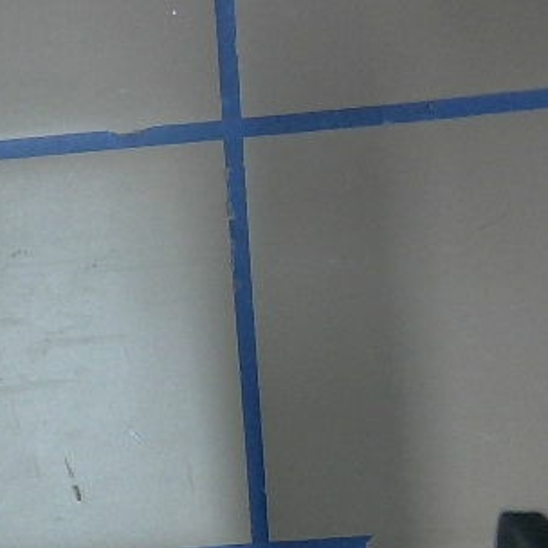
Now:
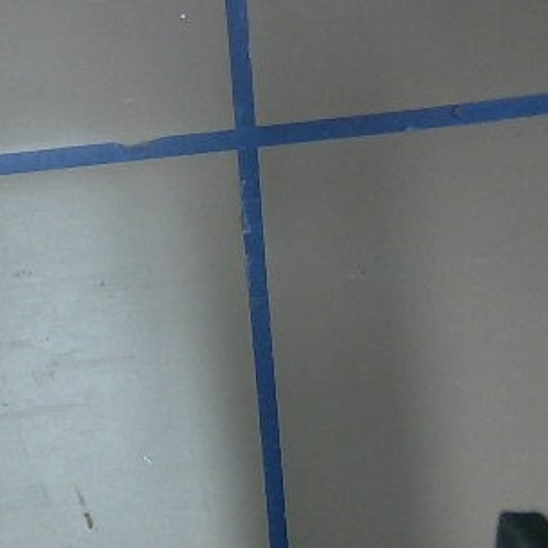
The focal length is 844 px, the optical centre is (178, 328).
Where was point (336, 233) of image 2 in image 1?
[316, 220]
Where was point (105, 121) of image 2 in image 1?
[99, 110]
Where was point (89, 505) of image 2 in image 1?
[77, 478]
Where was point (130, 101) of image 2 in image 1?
[123, 92]
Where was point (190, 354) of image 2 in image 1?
[176, 333]
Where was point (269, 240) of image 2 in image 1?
[253, 226]
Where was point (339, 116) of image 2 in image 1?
[321, 109]
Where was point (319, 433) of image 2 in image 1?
[299, 412]
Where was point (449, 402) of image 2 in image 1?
[423, 384]
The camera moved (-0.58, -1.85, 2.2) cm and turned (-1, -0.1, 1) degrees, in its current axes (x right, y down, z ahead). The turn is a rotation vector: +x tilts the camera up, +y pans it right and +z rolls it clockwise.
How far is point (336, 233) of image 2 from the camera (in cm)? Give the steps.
In image 1: (316, 220)
Lens distortion: small
Without the rotation = (316, 220) rotated by (1, 0.1, -1) degrees = (316, 203)
Parallax in y = 203 - 233 = -30 px
Pixels from centre = 203 - 328 = -125 px
Depth = (focal length · move down - pixels from centre · move ahead) / parallax = (844 · (-1.85) - (-125) · 2.2) / (-30) = (-1561.4 - (-275)) / (-30) = -1286.4 / (-30) = 42.9 cm
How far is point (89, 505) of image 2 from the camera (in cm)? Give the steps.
In image 1: (77, 478)
Lens distortion: small
Without the rotation = (77, 478) rotated by (1, 0.1, -1) degrees = (81, 465)
Parallax in y = 465 - 505 = -40 px
Pixels from centre = 465 - 328 = 137 px
Depth = (focal length · move down - pixels from centre · move ahead) / parallax = (844 · (-1.85) - 137 · 2.2) / (-40) = (-1561.4 - 301.4) / (-40) = -1862.8 / (-40) = 46.6 cm
